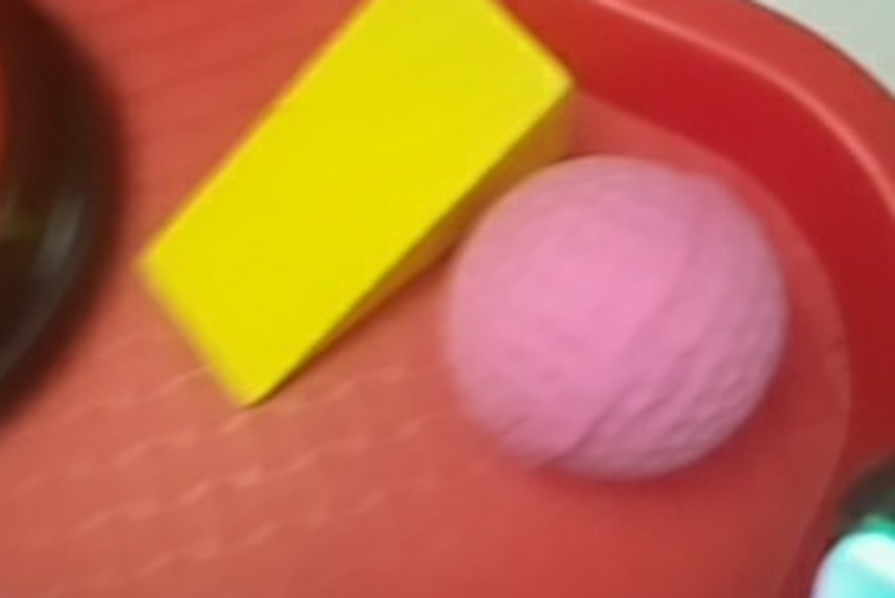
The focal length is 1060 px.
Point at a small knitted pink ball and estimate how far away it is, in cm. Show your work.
Pixel: (618, 292)
Edge pixels: (449, 316), (784, 316)
Size in pixels = 784 - 449 = 335 px
Real size ≈ 3.8 cm
Distance = focal length · real size / size in pixels = 1060 · 3.8 / 335 = 12.0 cm
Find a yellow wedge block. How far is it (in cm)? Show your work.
Pixel: (426, 103)
Edge pixels: (194, 344), (515, 23)
Size in pixels = √((515 - 194)² + (344 - 23)²) = 454 px
Real size ≈ 6.4 cm
Distance = focal length · real size / size in pixels = 1060 · 6.4 / 454 = 14.9 cm
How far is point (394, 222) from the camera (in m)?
0.143
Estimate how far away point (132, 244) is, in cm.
16.2
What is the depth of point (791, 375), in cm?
14.5
